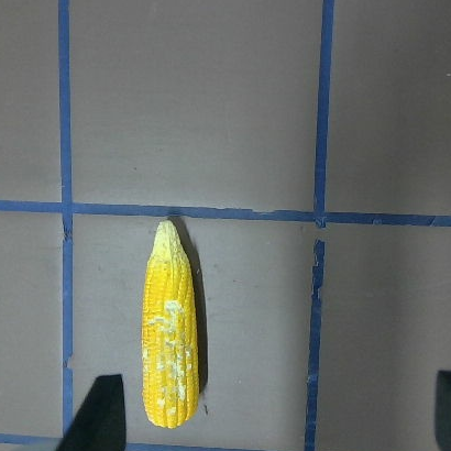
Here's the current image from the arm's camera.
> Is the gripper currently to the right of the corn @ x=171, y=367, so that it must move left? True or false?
true
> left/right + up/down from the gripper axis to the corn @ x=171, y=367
left: 2.8 inches, down: 4.9 inches
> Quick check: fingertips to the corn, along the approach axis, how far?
approximately 11.3 inches
